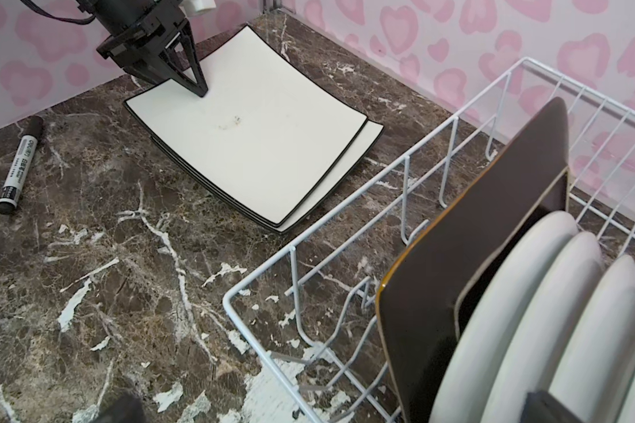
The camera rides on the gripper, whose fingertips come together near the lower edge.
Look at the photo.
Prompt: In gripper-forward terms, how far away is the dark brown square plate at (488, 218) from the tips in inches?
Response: 4.6

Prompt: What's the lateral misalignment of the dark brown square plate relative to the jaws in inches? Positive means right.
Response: 3.4

